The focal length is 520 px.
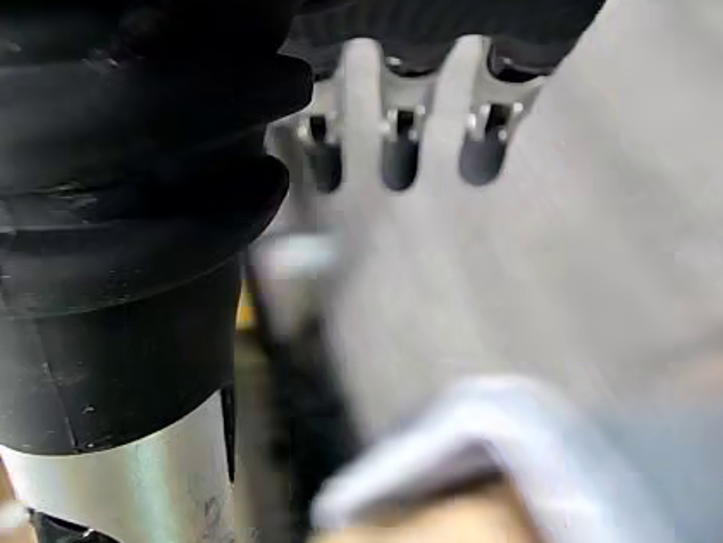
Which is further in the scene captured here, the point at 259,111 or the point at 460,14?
the point at 460,14

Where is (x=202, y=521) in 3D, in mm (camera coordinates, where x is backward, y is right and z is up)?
(-79, -24, -37)

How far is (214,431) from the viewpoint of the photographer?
76mm

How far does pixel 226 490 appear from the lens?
8.3 cm

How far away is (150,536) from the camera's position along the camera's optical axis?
0.073 meters

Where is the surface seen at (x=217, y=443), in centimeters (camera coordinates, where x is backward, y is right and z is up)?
(-7.7, -2.1, -2.5)

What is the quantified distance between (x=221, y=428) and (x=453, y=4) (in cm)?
7.7

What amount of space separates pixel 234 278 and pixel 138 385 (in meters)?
0.018

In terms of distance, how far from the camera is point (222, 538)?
84 millimetres

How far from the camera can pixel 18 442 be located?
0.206 ft

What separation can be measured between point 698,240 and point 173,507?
0.693m

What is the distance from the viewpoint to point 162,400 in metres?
0.066

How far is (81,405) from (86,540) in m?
0.023

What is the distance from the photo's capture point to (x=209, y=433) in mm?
75

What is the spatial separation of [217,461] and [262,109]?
52 millimetres

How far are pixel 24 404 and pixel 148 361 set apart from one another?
0.047 feet

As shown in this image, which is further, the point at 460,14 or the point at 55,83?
the point at 460,14

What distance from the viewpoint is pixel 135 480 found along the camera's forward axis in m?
0.069

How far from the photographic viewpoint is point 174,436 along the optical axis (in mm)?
69

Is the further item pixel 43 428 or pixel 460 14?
pixel 460 14

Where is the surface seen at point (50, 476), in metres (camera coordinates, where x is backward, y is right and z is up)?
(-0.065, -0.039, -0.026)
